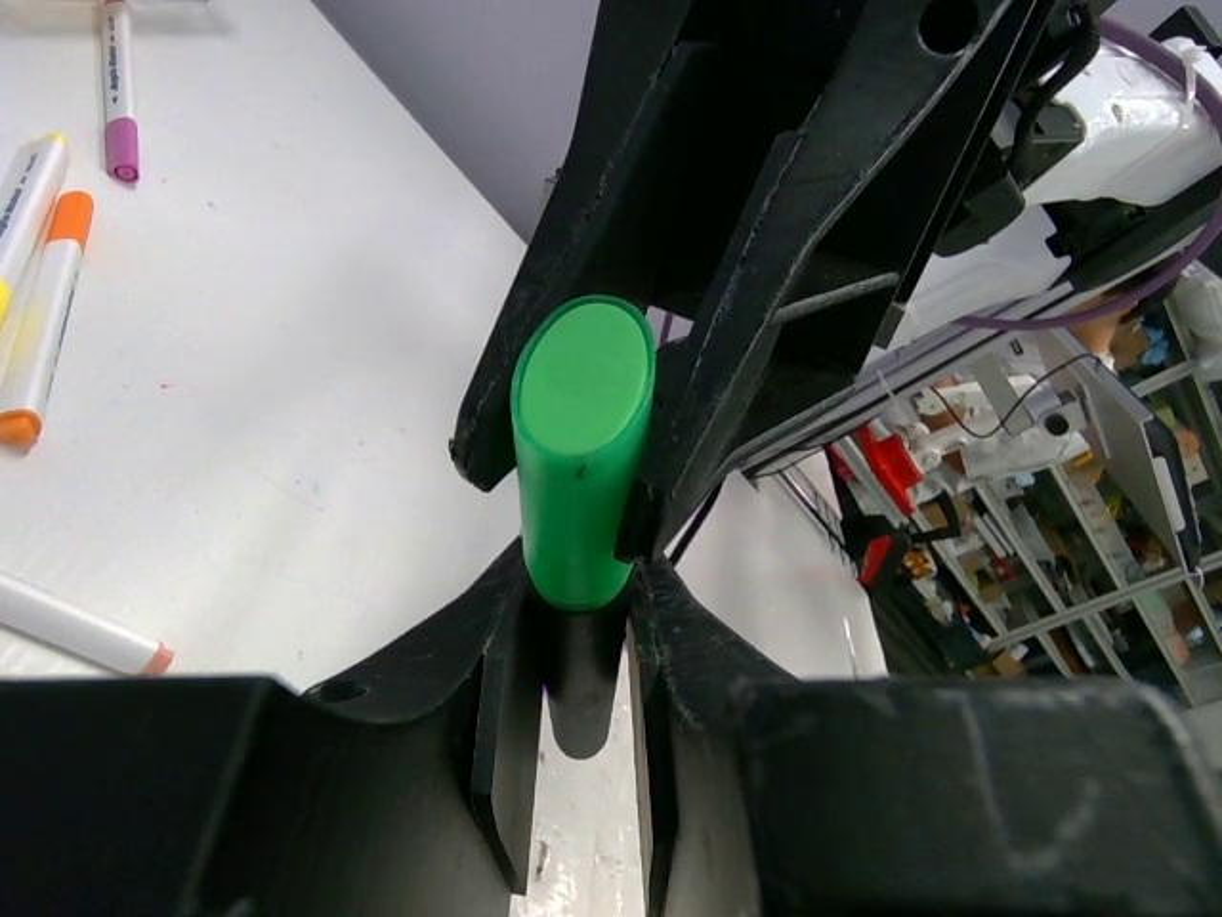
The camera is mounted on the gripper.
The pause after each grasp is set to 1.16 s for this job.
> distance camera the green cap at (579, 459)
Give it in metres.
~0.083 m
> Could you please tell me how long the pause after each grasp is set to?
1.16 s
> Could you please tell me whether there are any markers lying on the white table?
Yes, there are.
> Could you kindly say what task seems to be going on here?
Handling or picking up markers
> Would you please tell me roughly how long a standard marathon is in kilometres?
About 42.2 kilometres
> What's the grasp width for the green cap at (579, 459)? Give it in metres.
~0.015 m
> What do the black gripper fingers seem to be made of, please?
They seem to be made of black plastic.
